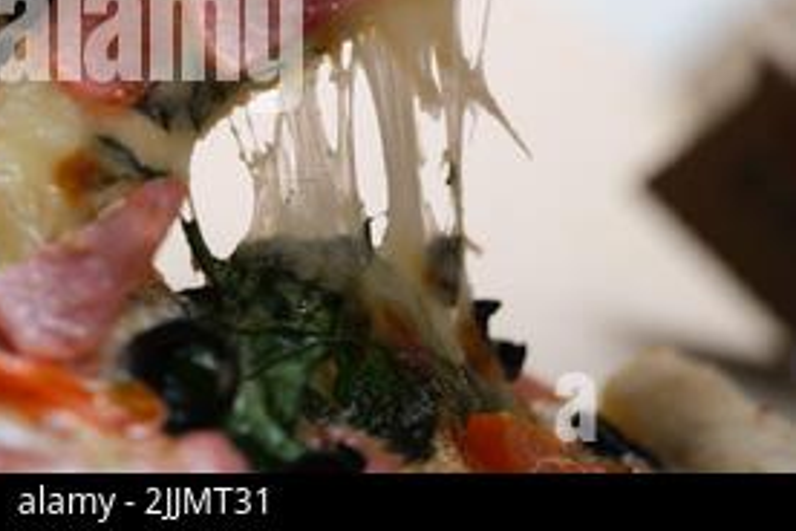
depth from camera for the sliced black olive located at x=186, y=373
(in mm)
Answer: Approx. 463 mm
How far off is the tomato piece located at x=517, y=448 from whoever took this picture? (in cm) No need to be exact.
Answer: Approx. 49 cm
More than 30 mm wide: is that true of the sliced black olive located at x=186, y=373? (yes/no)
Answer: No
